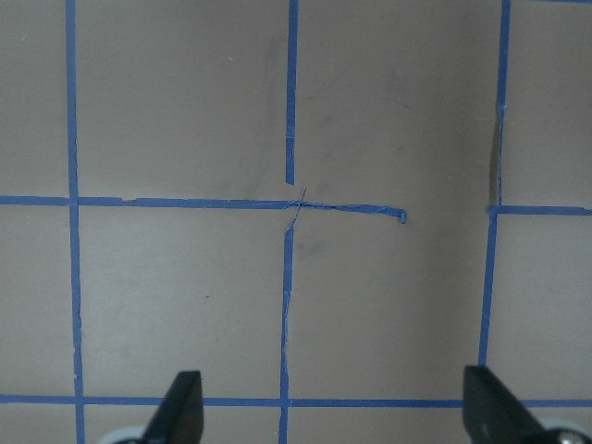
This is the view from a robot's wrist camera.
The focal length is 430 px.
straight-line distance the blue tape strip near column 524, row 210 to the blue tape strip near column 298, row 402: 13.8 inches
